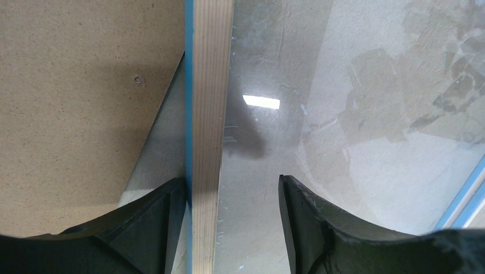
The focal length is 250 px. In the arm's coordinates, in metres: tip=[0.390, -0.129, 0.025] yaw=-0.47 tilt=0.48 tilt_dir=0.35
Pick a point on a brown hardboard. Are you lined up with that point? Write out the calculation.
Brown hardboard: pixel (78, 47)
Going straight down, the gripper lands at: (228, 170)
Gap right in the picture ≈ -0.062 m
Gap up in the picture ≈ 0.077 m
Picture right, in the arm's axes = (cos(yaw), sin(yaw)) = (cos(-0.47), sin(-0.47)) = (0.892, -0.453)
Picture up, in the arm's axes = (-sin(yaw), cos(yaw)) = (0.453, 0.892)
Move = gap right * picture right + gap up * picture up = -0.062 * (0.892, -0.453) + 0.077 * (0.453, 0.892) = (-0.020, 0.097) m
Goal = tip + move = (0.390, -0.129) + (-0.020, 0.097) = (0.370, -0.032) m
Distance to move = sqrt((-0.020)^2 + 0.097^2) = 0.099 m
Lined up (within 0.02 m)? 0.099 >= 0.02, so no
